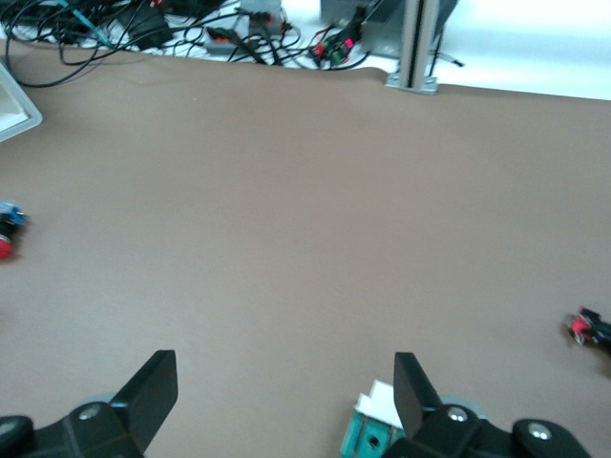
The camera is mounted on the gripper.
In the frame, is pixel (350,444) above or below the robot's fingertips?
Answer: Below
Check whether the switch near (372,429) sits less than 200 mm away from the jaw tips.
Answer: Yes
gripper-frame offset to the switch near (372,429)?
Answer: Right: 59 mm, down: 98 mm, forward: 108 mm
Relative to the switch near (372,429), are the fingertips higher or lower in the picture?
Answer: Higher
